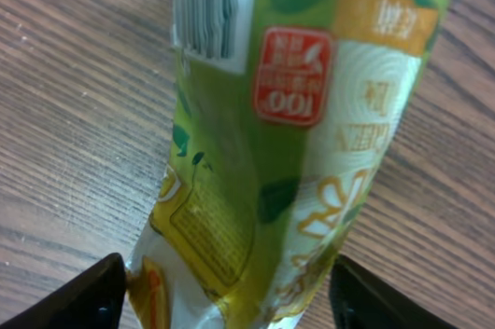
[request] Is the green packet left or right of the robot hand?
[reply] Right
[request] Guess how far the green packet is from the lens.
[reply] 5.3 cm
